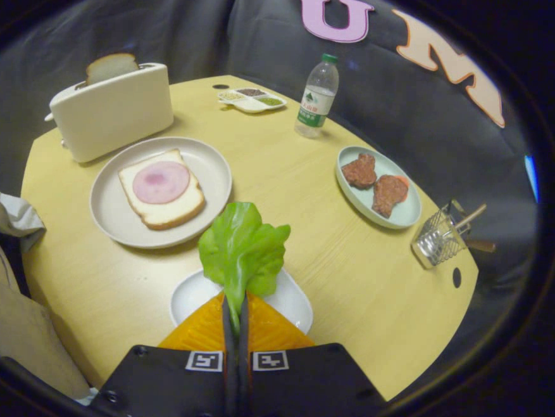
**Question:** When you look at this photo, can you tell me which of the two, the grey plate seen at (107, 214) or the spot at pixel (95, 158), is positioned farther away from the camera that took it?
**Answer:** the spot at pixel (95, 158)

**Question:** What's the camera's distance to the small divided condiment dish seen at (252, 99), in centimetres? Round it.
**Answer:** about 47 centimetres

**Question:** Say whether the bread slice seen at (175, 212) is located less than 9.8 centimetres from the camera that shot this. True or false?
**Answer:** false

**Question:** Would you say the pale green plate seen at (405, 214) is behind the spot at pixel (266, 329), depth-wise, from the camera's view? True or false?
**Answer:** true

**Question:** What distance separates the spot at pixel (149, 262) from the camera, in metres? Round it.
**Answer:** about 0.20 metres

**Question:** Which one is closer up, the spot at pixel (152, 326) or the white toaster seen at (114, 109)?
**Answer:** the spot at pixel (152, 326)

